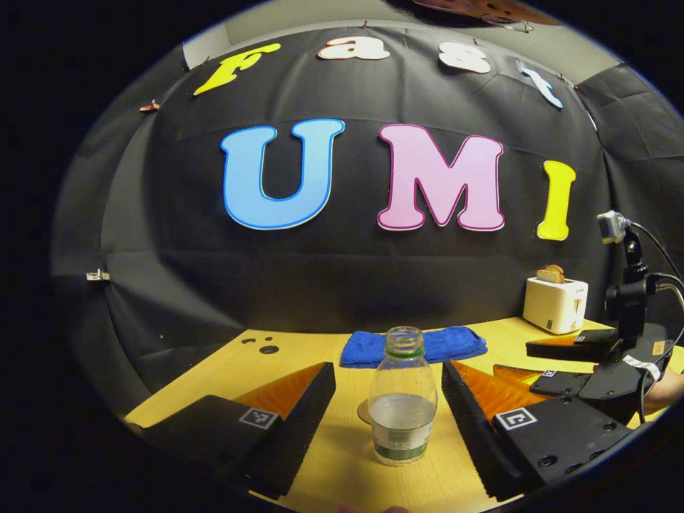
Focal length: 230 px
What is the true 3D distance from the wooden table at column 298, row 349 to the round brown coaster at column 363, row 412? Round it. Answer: approx 29cm
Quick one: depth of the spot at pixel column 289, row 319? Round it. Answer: Maybe 61cm.
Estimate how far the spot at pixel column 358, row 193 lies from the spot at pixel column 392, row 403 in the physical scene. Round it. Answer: Roughly 48cm in a straight line.
